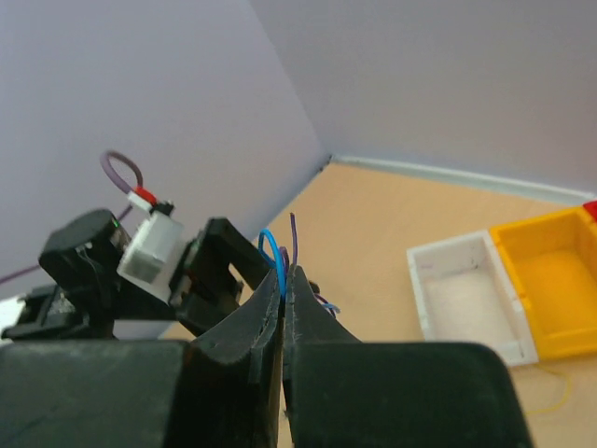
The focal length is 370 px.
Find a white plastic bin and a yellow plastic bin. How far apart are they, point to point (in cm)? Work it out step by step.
White plastic bin: pixel (465, 294), depth ≈ 55.5 cm
Yellow plastic bin: pixel (548, 252), depth ≈ 53.3 cm
Offset in the image plane ≈ 13.0 cm
Depth offset = 55.5 - 53.3 = 2.2 cm
Straight-line distance = sqrt(offset in the image plane^2 + depth offset^2) = sqrt(13.0^2 + 2.2^2) = 13.2 cm
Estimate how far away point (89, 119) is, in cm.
66.4
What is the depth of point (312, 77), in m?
0.844
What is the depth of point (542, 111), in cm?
55.2
